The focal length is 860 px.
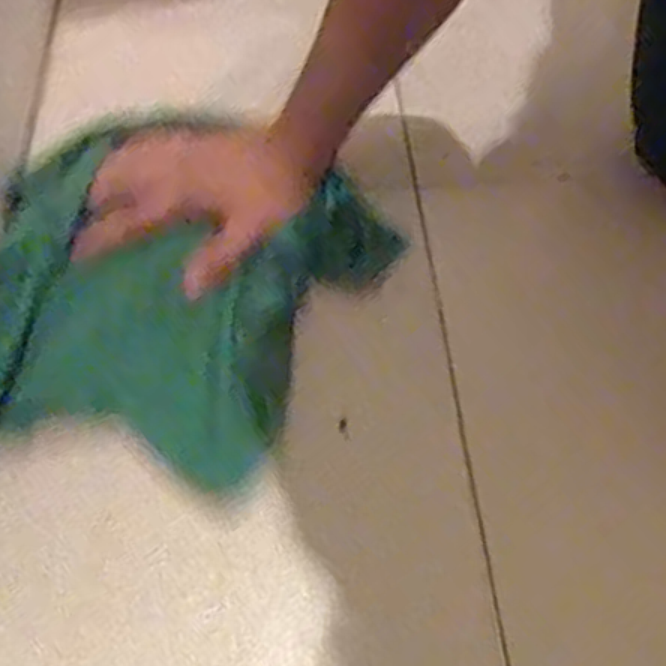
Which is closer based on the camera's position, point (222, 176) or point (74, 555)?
point (74, 555)

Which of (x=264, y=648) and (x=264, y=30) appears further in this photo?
(x=264, y=30)

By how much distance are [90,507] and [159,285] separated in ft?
0.52

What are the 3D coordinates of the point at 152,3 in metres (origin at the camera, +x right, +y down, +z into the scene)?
(-0.165, -0.300, 0.789)

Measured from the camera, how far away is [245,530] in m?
0.50

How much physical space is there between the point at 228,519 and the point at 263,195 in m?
0.24

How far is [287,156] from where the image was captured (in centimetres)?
62.2

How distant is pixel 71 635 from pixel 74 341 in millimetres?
183

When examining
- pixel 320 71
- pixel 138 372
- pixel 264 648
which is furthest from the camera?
pixel 320 71

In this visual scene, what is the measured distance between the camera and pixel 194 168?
63.5 cm

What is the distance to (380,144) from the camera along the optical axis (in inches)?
27.44

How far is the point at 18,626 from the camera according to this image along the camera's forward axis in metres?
0.46

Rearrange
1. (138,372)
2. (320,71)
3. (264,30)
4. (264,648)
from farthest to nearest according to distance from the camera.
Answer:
(264,30)
(320,71)
(138,372)
(264,648)

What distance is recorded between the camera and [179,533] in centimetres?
49.4

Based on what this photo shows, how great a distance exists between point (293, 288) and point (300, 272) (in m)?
0.01

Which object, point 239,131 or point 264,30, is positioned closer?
point 239,131

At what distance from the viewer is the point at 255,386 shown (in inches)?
21.71

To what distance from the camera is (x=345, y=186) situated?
2.070 ft

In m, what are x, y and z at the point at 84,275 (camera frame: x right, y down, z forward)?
(-0.166, -0.039, 0.578)

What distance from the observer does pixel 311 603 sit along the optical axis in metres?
0.47

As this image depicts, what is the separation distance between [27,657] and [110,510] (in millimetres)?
89

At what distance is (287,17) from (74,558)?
58.1 cm

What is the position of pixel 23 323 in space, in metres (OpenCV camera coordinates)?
(-0.197, -0.006, 0.549)
